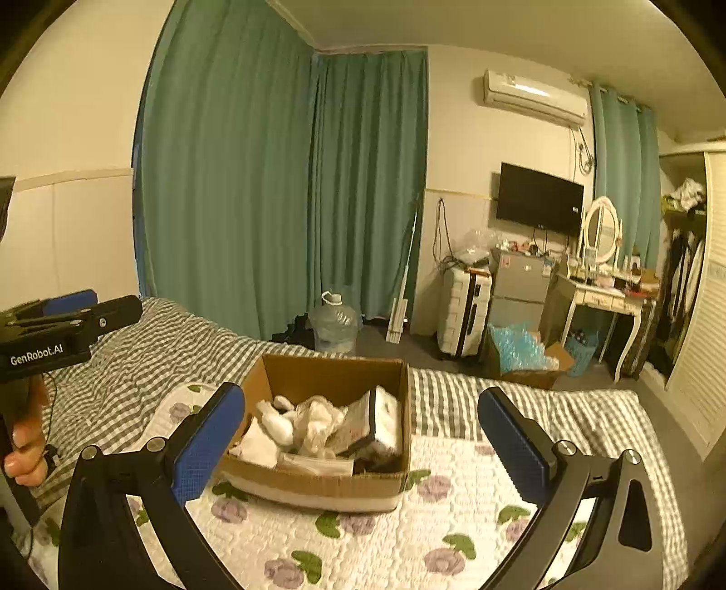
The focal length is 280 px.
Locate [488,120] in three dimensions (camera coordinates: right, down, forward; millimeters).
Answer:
(959, -1397, 1636)

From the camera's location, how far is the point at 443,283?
6.937 feet

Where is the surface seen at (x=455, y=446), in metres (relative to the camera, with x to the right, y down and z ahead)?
(0.144, 0.218, 0.377)

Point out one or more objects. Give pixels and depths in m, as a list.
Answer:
- box (318, 488): 0.238 m

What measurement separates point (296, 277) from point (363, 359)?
1.872 meters

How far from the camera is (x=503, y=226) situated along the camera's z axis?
1.850m

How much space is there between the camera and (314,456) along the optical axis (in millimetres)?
280

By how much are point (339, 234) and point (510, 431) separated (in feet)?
7.384

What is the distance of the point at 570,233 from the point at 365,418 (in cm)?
221.1

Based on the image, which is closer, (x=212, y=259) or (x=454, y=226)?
(x=212, y=259)

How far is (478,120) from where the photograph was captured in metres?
1.655

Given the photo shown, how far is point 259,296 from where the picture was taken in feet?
5.638

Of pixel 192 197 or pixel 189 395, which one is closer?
pixel 189 395

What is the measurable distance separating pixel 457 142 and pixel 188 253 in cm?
192.6

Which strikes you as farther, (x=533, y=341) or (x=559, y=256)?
(x=559, y=256)

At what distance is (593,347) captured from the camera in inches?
60.15

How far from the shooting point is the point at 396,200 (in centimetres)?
206.2

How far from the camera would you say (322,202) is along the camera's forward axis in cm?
215.3
